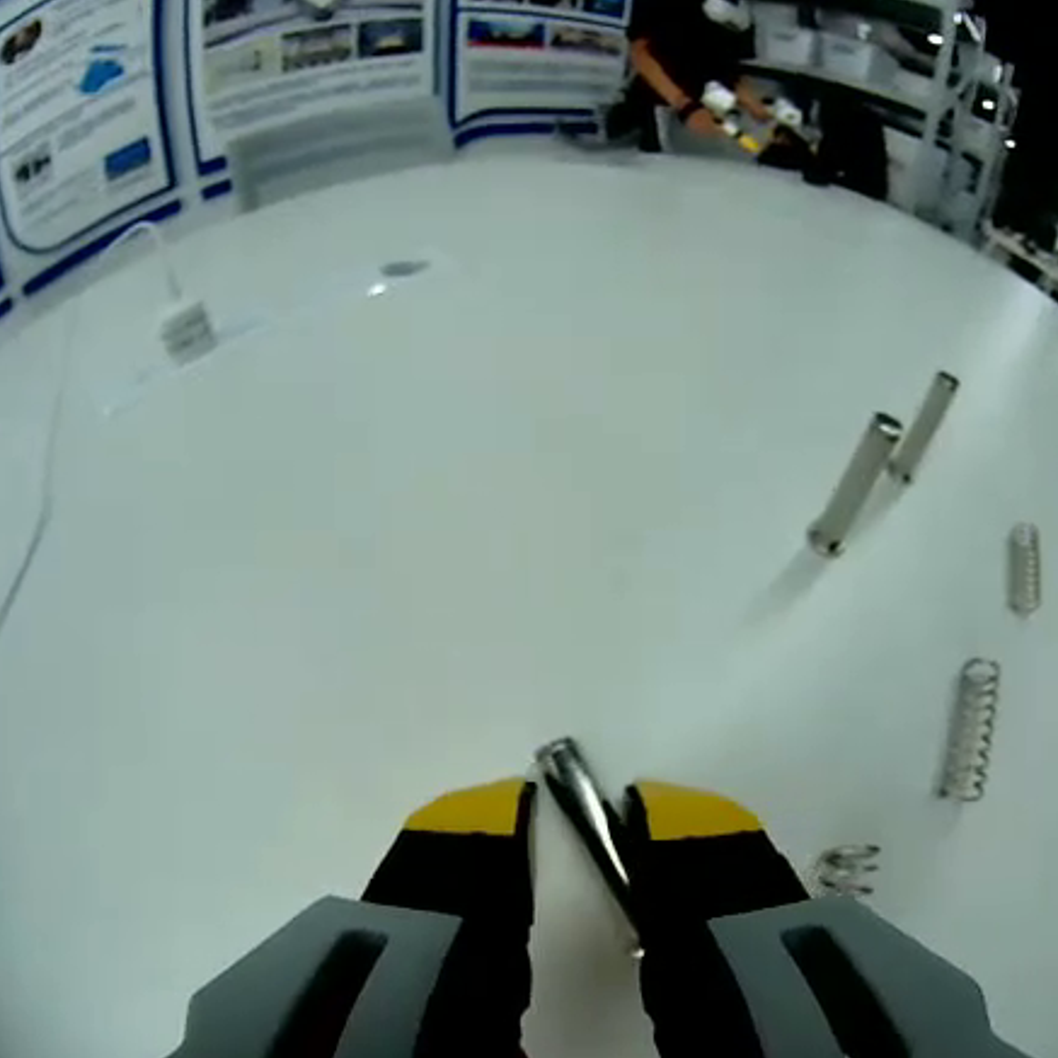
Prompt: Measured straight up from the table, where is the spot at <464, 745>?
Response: around 0 millimetres

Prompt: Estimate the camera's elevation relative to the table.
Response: around 132 millimetres

